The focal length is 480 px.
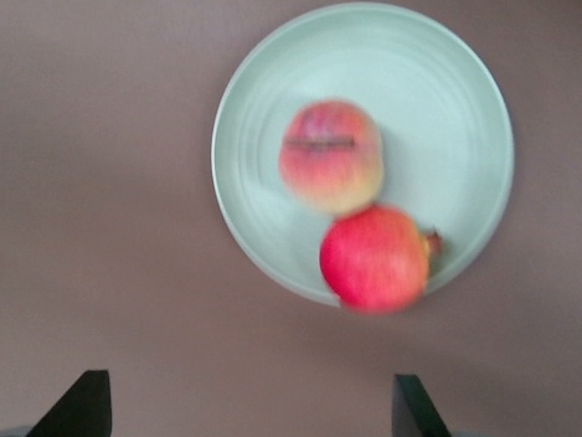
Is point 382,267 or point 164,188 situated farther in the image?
point 164,188

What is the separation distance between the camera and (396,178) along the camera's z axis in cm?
38.9

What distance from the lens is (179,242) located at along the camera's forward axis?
0.434 meters

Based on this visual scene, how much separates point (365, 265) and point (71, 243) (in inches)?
11.27

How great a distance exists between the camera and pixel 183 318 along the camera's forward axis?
446 mm

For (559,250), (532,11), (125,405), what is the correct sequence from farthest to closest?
(125,405), (559,250), (532,11)

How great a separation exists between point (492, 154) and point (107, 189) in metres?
0.329

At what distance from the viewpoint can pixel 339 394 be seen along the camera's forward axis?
0.434m

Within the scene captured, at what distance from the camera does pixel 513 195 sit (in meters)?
0.381

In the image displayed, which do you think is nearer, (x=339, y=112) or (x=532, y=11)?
(x=339, y=112)

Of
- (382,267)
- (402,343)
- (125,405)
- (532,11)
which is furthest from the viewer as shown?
(125,405)

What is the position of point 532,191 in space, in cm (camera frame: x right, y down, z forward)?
(19.0, -2.1, 37.7)

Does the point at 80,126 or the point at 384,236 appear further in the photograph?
the point at 80,126

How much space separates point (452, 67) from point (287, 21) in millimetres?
135

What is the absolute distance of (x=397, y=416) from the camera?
0.143 meters

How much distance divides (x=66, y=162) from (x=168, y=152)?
100mm

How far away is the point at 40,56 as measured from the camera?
42.3cm

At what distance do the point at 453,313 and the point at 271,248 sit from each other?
0.162 meters

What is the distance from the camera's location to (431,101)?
373 mm

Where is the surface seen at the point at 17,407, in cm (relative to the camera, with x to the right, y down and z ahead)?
(-28.3, 19.6, 49.5)

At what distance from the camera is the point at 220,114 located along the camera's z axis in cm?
38.4

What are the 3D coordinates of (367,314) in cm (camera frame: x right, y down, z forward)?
(6.6, 8.3, 41.7)

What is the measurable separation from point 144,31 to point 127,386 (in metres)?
0.332
